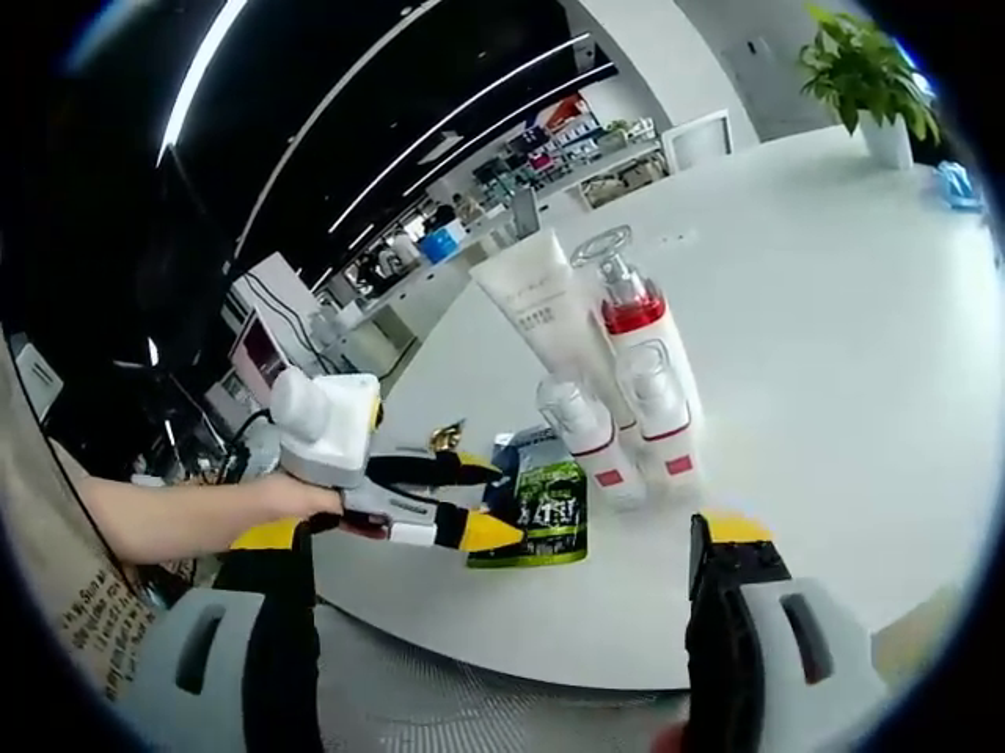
If you slide a sheet of paper down over the printed photo from its top edge, which of the small bottle at [581, 419] or the white tube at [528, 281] gets hidden first?
[A] the small bottle [B] the white tube

B

Suppose the picture is drawn on a screen starting at its top row. Which shows up first, the white tube or the small bottle at [581, 419]?
[A] the small bottle [B] the white tube

B

